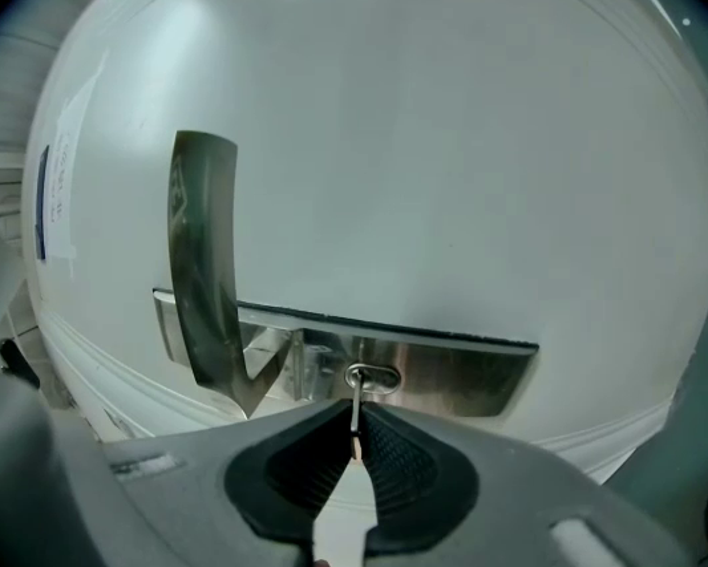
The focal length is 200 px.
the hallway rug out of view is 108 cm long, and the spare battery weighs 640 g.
### Which is nearer in depth, the lever at x=205, y=252 or the thin key at x=355, y=409?
the lever

### Is the keyhole at x=372, y=377 further away from the camera than the surface at x=482, y=229? Return a boolean.
true

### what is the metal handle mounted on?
it's mounted on a pale, whitish door.

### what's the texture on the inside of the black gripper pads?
small ridges or a grid texture

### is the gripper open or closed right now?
it's closed, with the tips pinching a thin metal piece.

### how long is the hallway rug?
the hallway rug is 108 cm long.

### Distance from camera: which is greater, the surface at x=387, y=391 or the surface at x=429, y=284?
the surface at x=387, y=391

